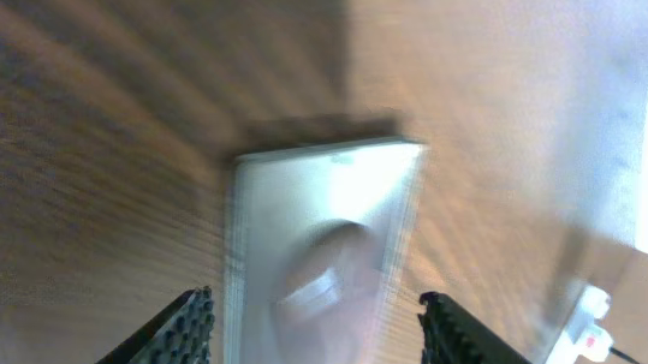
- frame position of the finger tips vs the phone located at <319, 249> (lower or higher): lower
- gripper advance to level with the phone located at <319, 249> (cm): 5.4
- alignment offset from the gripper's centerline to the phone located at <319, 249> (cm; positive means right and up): (-0.3, -2.1)
